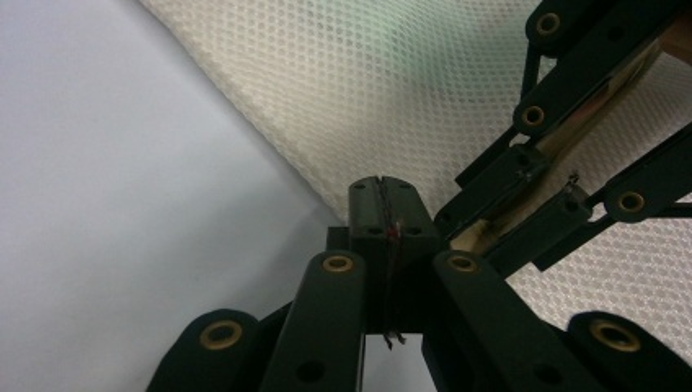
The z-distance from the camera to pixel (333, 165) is 13 centimeters.
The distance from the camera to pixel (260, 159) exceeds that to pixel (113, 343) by 3 centimeters.
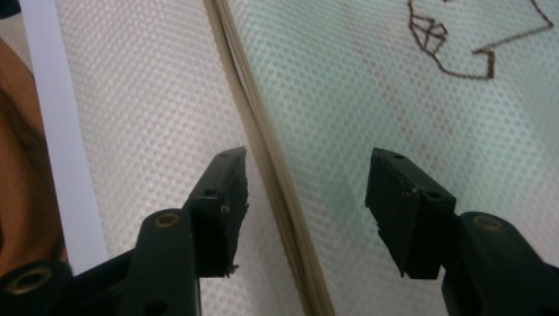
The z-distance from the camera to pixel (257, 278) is 14 centimeters.
